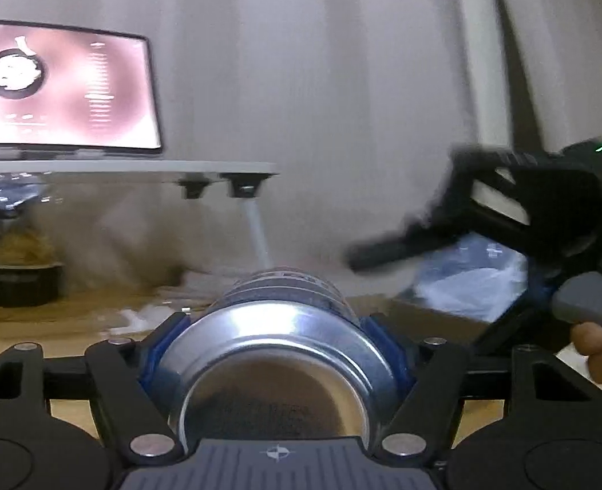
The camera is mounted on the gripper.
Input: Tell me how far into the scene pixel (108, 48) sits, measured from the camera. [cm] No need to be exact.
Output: approximately 40 cm
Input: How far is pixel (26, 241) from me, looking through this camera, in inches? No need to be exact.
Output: approximately 23 in
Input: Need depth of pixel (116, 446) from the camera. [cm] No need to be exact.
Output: approximately 6 cm
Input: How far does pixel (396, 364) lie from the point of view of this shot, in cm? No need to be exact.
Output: approximately 11 cm
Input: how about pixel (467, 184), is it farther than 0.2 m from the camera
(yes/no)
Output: no
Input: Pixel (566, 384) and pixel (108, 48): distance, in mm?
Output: approximately 483 mm
